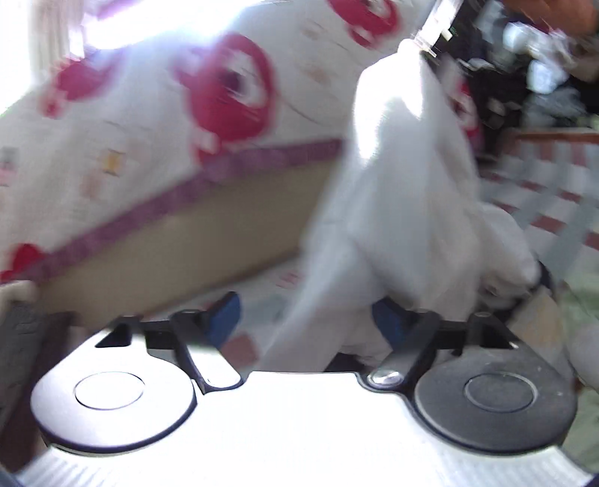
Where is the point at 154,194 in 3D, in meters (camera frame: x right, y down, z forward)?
(-0.257, -0.070, 0.428)

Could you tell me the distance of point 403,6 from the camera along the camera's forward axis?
0.509 meters

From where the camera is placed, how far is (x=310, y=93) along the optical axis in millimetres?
478

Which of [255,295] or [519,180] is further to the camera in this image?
[519,180]

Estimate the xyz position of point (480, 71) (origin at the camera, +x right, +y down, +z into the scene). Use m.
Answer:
(0.553, -0.510, 0.623)

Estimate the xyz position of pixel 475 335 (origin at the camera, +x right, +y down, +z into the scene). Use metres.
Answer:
(0.058, 0.034, 0.077)

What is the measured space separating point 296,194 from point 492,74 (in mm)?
758

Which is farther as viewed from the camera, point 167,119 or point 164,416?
point 167,119

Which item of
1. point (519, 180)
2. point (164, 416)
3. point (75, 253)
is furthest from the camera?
point (519, 180)

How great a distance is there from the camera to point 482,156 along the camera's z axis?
2.574 feet

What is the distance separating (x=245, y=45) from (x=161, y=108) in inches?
7.42

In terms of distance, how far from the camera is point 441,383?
0.181 ft

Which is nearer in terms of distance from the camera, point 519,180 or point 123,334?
point 123,334

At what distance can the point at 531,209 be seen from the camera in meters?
0.461

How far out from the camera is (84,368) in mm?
52

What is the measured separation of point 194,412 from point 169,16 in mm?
611

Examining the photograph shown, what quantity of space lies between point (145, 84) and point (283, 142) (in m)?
0.278

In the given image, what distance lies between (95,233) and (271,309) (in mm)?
347

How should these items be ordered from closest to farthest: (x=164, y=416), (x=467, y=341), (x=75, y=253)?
(x=164, y=416), (x=467, y=341), (x=75, y=253)

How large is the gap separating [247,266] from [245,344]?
0.688 feet

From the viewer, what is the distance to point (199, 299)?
49.0 cm

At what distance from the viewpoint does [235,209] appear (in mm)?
502

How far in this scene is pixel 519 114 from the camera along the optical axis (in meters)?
0.665
